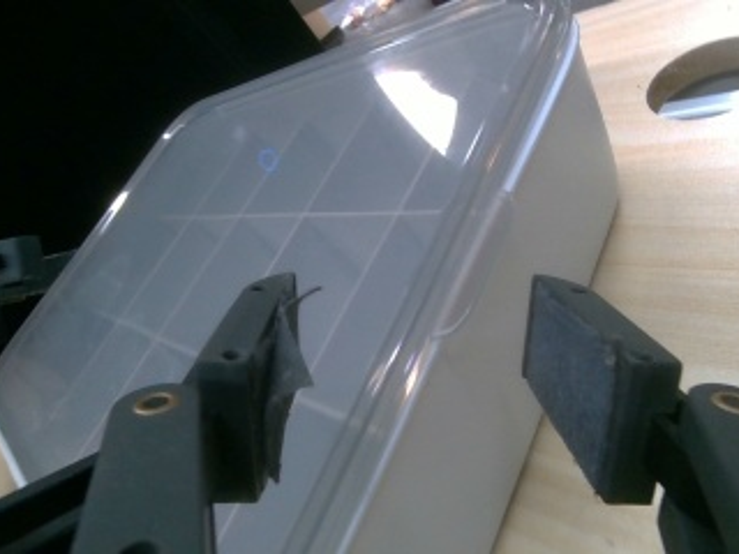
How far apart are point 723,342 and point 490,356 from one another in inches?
3.20

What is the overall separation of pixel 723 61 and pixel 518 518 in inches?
8.66

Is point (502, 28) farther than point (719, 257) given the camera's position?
Yes

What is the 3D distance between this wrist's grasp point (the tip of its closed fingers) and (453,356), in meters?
0.024

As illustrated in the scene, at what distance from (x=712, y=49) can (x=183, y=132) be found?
0.343 metres

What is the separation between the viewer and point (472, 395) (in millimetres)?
137

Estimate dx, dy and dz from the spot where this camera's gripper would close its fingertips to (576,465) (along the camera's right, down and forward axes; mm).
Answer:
(61, 56, 54)

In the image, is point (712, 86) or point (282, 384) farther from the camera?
point (712, 86)

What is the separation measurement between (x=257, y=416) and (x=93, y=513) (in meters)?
0.028

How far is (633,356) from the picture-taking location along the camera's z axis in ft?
0.234

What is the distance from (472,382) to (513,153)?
0.065 metres

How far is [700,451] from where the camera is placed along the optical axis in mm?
62

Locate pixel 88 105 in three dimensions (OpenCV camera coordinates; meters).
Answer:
(-0.359, -0.220, 0.635)

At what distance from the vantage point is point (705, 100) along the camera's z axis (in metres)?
0.228

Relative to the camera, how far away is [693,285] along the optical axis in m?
0.175

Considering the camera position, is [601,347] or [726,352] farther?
[726,352]

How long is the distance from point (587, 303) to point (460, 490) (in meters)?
0.076

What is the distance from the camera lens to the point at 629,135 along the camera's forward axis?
22.6 centimetres

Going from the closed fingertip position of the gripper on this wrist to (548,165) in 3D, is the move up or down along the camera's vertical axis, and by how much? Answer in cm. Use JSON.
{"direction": "up", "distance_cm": 4.0}

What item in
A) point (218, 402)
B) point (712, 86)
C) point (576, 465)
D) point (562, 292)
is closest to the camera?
point (218, 402)

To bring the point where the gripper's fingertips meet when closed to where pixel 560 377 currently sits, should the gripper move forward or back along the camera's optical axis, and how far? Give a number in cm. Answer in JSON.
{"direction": "back", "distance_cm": 2.4}

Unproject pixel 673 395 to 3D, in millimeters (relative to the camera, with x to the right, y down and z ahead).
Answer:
(43, 17, 71)

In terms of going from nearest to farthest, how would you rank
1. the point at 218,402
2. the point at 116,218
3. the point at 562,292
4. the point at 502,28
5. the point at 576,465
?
1. the point at 218,402
2. the point at 562,292
3. the point at 576,465
4. the point at 502,28
5. the point at 116,218

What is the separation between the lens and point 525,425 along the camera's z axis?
6.52 inches

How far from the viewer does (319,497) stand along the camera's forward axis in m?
0.112

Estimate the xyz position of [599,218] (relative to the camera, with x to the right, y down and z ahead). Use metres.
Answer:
(0.087, -0.022, 0.191)

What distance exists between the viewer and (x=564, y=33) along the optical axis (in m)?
0.166
